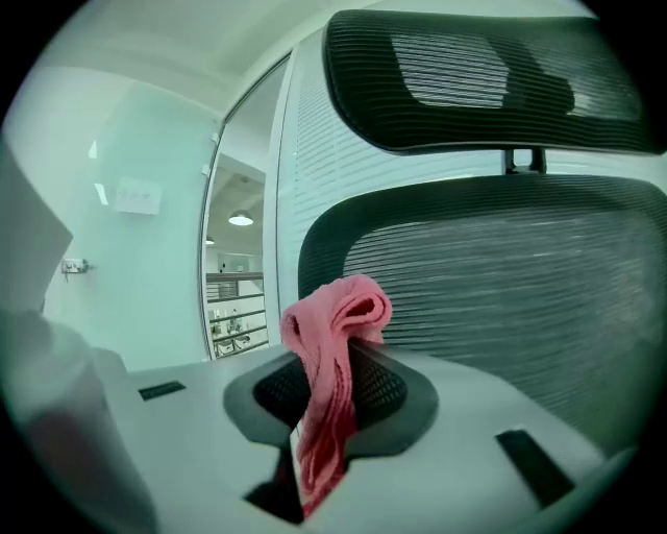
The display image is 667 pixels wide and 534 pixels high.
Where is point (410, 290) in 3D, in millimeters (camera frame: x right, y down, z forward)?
(66, 25, 128)

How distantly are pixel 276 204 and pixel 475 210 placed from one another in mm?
386

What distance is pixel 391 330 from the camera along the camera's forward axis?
0.425ft

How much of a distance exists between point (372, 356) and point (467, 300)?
93mm

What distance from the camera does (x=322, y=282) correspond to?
16.7 cm

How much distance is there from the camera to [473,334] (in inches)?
3.71

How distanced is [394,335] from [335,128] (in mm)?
420

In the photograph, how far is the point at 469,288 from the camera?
0.339 feet

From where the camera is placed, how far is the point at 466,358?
0.303ft

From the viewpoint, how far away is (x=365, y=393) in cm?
7.6

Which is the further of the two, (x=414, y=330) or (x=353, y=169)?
(x=353, y=169)

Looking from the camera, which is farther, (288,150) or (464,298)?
(288,150)

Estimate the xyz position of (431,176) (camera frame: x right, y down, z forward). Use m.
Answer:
(0.148, -0.130, 0.199)

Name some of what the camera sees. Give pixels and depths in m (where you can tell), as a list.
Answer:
- headrest (479, 78)
- backrest (500, 283)
- cloth (331, 387): 0.080 m

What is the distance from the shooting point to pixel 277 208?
0.365 metres

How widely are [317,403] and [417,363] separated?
0.216 feet

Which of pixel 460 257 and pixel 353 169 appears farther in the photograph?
pixel 353 169

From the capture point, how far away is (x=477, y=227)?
105 mm
